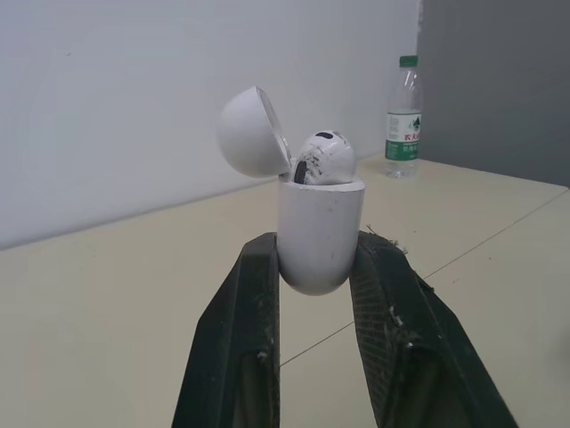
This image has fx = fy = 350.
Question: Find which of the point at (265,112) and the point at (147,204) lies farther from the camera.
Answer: The point at (147,204) lies farther out.

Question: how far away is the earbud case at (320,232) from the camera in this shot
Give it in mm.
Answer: Roughly 79 mm.

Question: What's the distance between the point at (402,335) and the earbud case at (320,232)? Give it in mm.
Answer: About 28 mm.

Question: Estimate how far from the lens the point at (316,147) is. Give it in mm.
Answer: Maybe 81 mm.

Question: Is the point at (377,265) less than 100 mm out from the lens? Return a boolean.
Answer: true

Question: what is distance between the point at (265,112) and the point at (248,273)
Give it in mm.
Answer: The distance is about 34 mm.

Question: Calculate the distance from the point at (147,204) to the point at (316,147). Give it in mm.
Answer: Around 558 mm, point to point.

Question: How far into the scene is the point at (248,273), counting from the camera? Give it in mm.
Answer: It's about 73 mm away.

